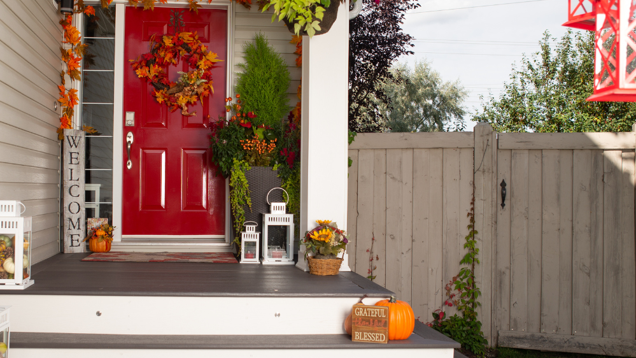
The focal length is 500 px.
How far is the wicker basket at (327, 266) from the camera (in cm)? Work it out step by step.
Edges: (307, 258), (343, 259)
Physical size ≈ 21.1 cm
Size in the image = √((343 - 307)² + (259 - 258)²) = 36 px
Distance = focal length · physical size / size in the image = 500 · 21.1 / 36 = 293.1 cm
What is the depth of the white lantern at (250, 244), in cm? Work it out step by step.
Edges: (250, 221), (249, 262)
Physical size ≈ 28.4 cm
Size in the image = √((250 - 249)² + (262 - 221)²) = 41 px
Distance = focal length · physical size / size in the image = 500 · 28.4 / 41 = 346.3 cm
